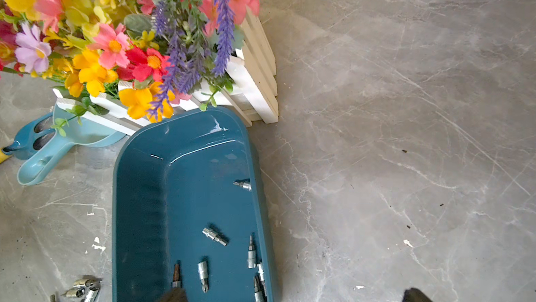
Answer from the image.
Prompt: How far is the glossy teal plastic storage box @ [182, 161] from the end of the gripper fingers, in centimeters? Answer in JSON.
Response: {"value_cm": 27.9}

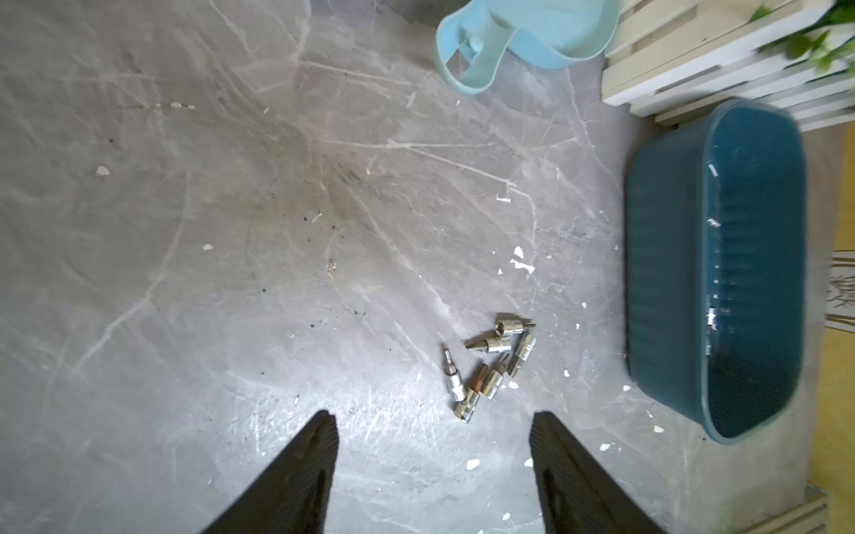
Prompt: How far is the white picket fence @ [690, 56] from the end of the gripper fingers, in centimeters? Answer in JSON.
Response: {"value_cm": 26.4}

